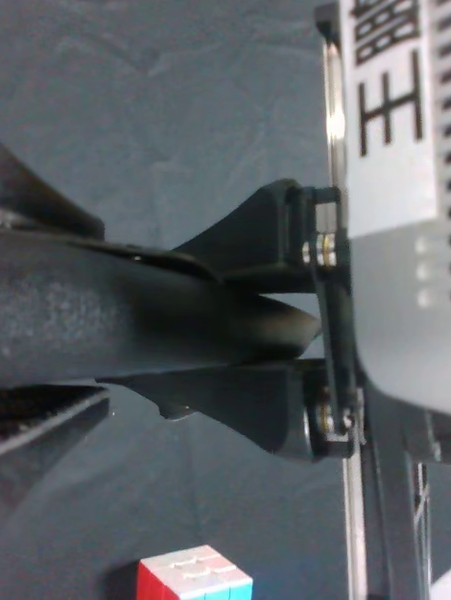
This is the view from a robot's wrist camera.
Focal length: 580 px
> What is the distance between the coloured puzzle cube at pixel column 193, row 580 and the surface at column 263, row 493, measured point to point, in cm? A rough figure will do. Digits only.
10
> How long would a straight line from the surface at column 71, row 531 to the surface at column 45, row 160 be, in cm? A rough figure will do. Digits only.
23
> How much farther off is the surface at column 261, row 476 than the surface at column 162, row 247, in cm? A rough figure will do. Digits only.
7
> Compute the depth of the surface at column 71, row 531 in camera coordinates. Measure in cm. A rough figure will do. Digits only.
37
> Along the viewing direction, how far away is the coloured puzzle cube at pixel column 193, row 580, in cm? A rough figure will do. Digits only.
36
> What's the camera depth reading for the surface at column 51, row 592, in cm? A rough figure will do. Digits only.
36
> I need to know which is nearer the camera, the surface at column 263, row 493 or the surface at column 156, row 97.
surface at column 156, row 97
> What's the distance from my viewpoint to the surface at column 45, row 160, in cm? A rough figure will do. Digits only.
33
